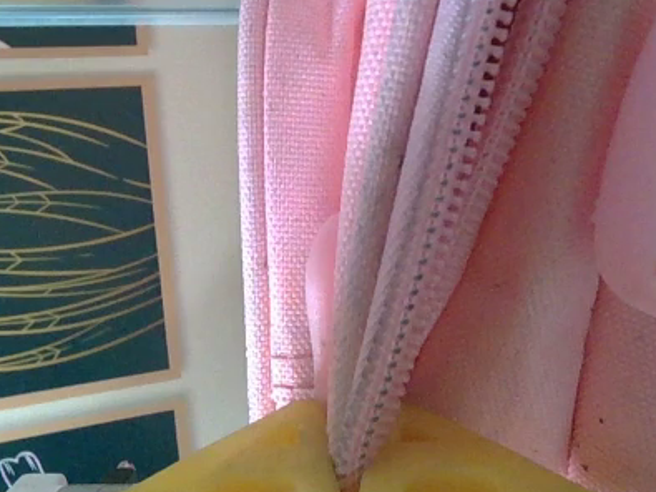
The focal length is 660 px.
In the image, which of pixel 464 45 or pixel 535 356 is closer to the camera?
pixel 464 45

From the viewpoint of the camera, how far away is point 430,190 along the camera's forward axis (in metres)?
0.077

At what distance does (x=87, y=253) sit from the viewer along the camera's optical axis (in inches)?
26.90

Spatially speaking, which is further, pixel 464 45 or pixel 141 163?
pixel 141 163

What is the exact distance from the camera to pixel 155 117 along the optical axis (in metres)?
0.703

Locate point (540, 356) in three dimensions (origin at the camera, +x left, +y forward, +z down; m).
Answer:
(-0.032, 0.101, 0.017)

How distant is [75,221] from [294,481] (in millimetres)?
658

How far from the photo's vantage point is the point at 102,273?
0.688 m

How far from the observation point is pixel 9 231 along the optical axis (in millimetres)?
660

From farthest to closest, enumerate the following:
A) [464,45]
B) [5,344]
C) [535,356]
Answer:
[5,344] → [535,356] → [464,45]

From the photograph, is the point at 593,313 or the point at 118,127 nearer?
the point at 593,313

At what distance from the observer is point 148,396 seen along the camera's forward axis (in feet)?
2.304

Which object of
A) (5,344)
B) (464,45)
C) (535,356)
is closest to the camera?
(464,45)

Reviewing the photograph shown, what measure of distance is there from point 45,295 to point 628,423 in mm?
660

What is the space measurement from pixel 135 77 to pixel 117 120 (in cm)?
5.1

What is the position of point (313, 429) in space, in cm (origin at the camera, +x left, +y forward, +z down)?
(0.2, 8.4, 2.3)

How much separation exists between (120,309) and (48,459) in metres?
0.161

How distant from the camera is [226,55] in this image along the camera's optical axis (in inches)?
28.48

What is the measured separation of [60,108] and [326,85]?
0.639 meters

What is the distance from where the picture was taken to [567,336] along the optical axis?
101 mm

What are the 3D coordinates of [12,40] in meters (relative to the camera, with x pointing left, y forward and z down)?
(0.323, 0.658, -0.210)

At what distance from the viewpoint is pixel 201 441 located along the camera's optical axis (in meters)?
0.719

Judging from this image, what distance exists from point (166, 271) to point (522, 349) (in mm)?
640
